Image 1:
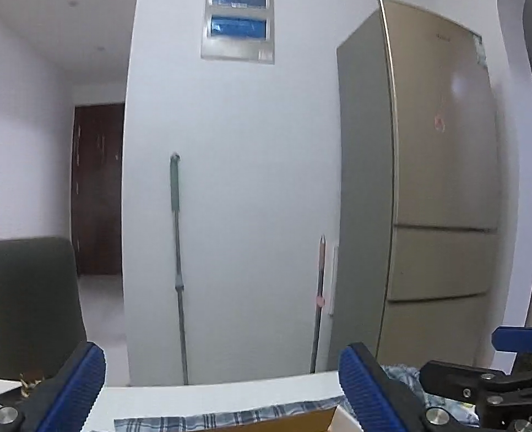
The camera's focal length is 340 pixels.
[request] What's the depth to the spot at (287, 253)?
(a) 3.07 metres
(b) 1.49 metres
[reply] b
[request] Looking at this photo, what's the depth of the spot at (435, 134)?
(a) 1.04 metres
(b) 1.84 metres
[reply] a
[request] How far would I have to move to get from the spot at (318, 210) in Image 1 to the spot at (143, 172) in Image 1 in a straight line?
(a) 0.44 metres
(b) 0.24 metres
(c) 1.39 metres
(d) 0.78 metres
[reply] d
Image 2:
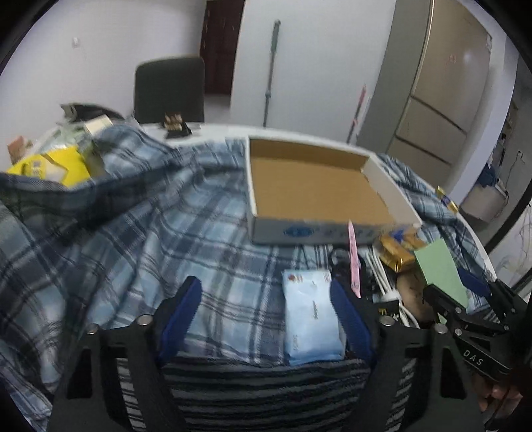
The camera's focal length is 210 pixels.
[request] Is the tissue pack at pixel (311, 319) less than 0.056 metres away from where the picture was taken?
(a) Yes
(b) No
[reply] b
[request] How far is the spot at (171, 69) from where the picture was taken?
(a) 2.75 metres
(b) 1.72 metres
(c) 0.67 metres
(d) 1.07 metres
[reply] c
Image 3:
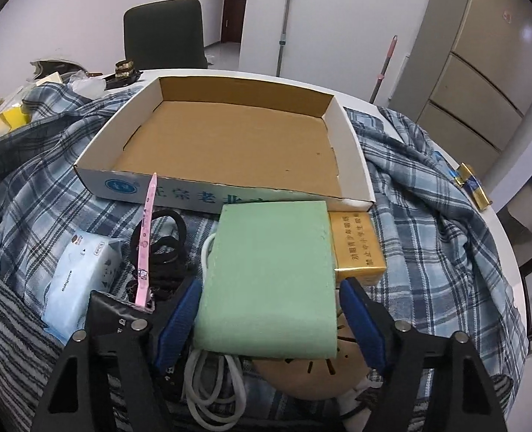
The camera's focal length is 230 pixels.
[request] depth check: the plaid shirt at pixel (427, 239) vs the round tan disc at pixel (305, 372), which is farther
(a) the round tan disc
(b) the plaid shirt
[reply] b
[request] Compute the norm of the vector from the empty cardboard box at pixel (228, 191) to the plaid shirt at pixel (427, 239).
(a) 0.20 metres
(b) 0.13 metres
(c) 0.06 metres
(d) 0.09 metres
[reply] a
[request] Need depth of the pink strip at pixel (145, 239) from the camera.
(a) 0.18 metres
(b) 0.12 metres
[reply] b
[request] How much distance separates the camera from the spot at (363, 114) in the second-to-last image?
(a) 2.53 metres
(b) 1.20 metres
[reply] b
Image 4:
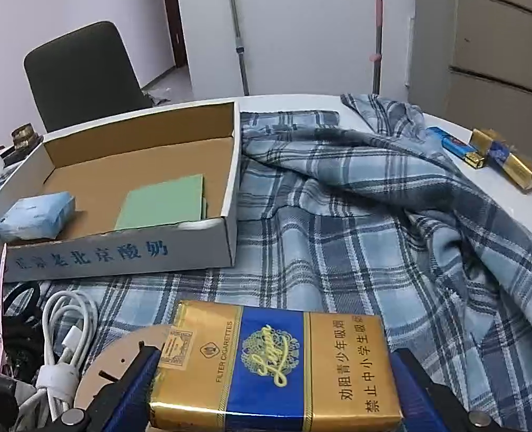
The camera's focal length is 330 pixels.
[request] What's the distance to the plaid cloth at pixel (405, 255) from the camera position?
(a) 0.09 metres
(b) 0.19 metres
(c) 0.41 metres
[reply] b
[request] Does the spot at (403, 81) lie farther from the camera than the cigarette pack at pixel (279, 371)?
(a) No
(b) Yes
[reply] b
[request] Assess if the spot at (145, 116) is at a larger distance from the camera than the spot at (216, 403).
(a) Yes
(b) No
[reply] a
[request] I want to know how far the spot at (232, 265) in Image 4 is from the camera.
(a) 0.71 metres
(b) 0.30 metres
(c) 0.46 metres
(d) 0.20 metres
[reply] d
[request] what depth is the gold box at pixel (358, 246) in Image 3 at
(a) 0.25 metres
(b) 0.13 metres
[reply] b
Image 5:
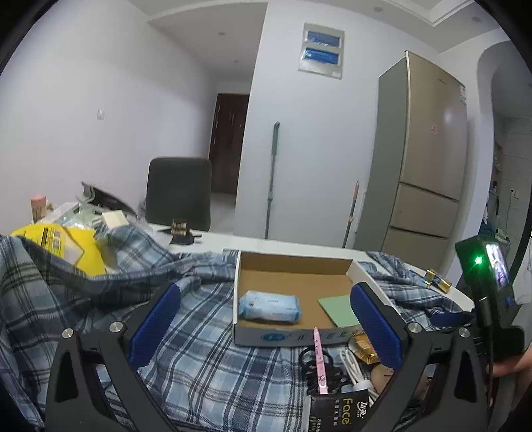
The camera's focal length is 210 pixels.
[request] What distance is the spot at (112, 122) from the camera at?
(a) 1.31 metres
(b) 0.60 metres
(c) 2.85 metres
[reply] a
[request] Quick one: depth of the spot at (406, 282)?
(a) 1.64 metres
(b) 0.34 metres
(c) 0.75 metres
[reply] b
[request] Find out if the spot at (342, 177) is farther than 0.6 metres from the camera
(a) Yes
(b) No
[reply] a
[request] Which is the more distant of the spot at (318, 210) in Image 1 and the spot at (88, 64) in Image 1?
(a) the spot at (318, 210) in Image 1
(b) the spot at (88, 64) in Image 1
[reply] b
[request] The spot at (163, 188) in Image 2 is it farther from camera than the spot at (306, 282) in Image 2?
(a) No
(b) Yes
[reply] b
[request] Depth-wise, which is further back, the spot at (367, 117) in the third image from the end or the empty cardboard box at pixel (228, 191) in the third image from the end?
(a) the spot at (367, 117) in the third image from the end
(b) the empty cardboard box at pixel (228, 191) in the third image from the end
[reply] a
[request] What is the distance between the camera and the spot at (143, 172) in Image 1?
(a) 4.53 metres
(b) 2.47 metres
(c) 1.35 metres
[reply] c
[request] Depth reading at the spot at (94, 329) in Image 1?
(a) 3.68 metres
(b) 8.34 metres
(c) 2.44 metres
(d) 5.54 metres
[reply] c
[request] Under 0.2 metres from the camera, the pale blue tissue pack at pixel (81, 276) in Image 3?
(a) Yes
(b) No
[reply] a
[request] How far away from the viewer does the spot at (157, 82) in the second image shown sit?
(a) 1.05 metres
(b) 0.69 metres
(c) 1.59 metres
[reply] b
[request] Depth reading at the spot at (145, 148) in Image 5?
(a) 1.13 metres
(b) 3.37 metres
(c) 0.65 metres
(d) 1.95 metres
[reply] d
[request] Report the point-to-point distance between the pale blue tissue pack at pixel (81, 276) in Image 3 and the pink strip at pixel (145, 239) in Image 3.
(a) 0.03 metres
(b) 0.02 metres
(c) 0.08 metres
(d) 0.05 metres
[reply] d
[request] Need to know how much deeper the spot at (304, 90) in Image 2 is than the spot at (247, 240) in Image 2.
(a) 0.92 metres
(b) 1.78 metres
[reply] a
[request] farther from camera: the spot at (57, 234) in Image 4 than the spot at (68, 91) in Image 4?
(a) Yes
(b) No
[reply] b
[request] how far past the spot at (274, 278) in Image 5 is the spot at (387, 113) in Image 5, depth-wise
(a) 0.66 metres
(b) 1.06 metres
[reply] a
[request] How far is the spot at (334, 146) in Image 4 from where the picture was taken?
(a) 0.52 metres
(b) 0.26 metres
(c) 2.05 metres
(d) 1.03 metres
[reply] b
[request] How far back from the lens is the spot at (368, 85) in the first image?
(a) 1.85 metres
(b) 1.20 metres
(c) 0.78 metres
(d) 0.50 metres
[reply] b
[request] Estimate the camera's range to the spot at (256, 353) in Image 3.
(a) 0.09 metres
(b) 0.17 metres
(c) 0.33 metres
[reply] a
